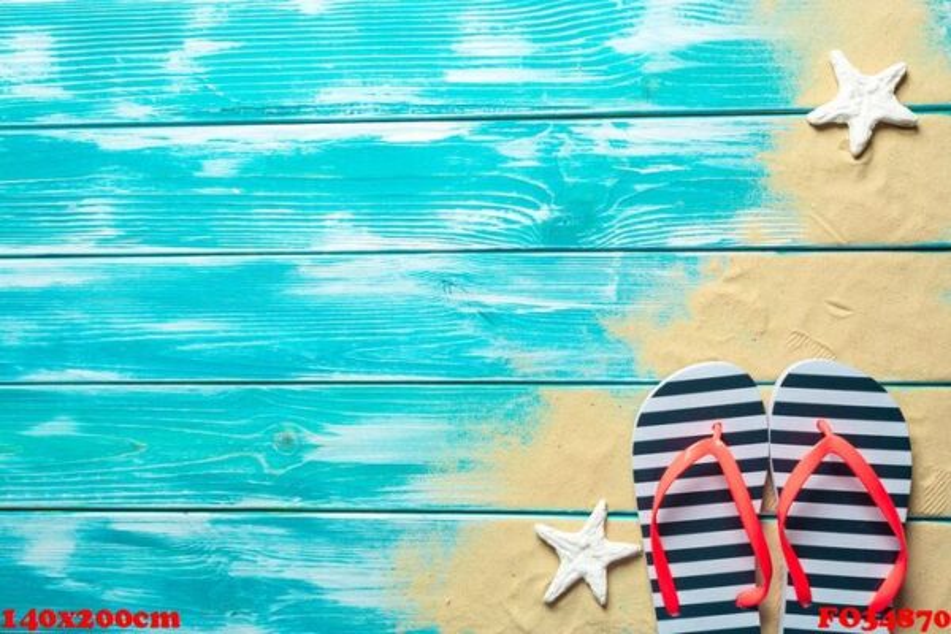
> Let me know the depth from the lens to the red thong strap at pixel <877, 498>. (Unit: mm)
~1078 mm
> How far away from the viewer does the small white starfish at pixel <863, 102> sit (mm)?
~1097 mm
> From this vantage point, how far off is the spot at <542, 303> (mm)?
~1127 mm
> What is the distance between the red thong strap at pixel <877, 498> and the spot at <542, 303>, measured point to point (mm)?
~271 mm
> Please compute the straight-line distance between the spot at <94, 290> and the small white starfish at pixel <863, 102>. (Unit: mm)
~572 mm
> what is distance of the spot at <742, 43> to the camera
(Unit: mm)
~1112 mm
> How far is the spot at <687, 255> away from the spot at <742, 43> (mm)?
~156 mm
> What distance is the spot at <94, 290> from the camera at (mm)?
~1148 mm
